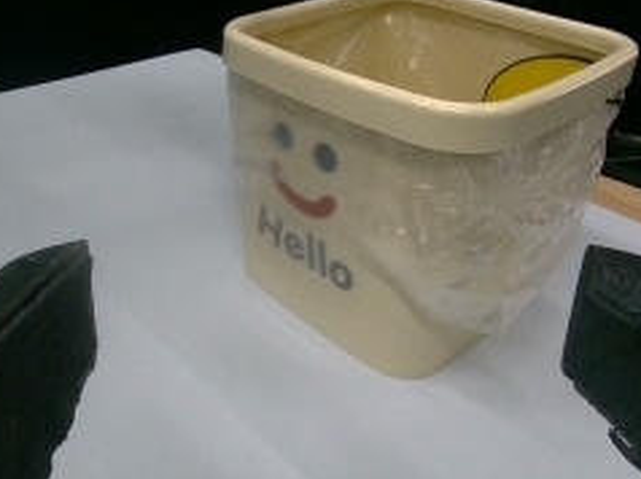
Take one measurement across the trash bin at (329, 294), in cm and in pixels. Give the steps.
Physical span: about 17.4 cm
Edge pixels: (234, 136), (579, 222)
Span in the image = sqrt((579 - 234)^2 + (222 - 136)^2) = 356 px
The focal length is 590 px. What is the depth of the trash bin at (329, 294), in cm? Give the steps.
Distance from the camera = focal length * physical span / span in the image = 590 * 17.4 / 356 = 28.8 cm
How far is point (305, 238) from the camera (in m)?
0.296
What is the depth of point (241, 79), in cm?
28.5
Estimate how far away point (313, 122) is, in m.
0.259
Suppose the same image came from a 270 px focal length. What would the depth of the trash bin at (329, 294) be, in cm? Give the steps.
Distance from the camera = focal length * physical span / span in the image = 270 * 17.4 / 356 = 13.2 cm
